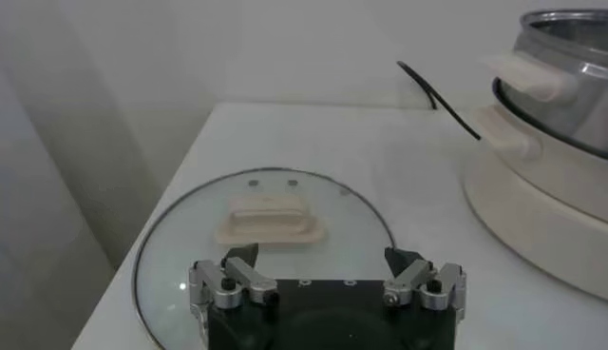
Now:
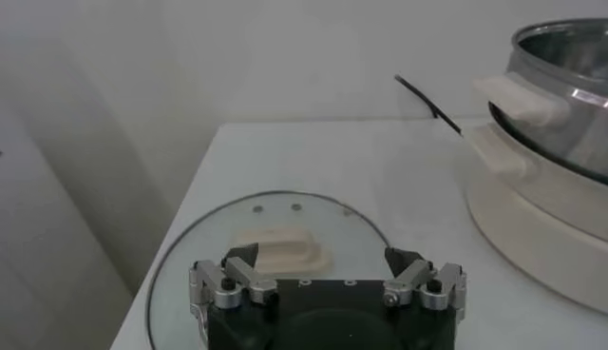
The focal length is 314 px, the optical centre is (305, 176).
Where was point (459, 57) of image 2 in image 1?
[462, 48]
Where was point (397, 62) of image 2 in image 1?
[400, 49]
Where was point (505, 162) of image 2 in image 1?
[509, 140]
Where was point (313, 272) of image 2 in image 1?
[308, 244]
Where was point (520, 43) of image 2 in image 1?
[529, 24]
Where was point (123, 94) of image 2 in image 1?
[118, 66]
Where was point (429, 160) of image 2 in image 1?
[428, 148]
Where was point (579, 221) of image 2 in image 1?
[579, 201]
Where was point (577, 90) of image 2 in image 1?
[587, 65]
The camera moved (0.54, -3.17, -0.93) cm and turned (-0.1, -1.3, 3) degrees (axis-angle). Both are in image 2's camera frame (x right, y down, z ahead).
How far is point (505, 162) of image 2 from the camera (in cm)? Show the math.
In image 1: (509, 140)
Lens distortion: small
Corrected for the turn = (509, 140) rotated by (0.1, 1.3, -3) degrees = (517, 128)
Shift in y = 128 - 162 = -34 px
Pixels from centre = 128 - 176 = -48 px
Depth = (focal length * move down - pixels from centre * move ahead) / shift = (314 * (-3.17) - (-48) * (-0.93)) / (-34) = (-995.38 - 44.64) / (-34) = -1040.02 / (-34) = 30.6 cm
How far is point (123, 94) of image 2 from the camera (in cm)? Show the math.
In image 1: (118, 66)
Lens distortion: small
Corrected for the turn = (118, 66) rotated by (0.1, 1.3, -3) degrees = (122, 76)
Shift in y = 76 - 94 = -18 px
Pixels from centre = 76 - 176 = -100 px
Depth = (focal length * move down - pixels from centre * move ahead) / shift = (314 * (-3.17) - (-100) * (-0.93)) / (-18) = (-995.38 - 93) / (-18) = -1088.38 / (-18) = 60.5 cm
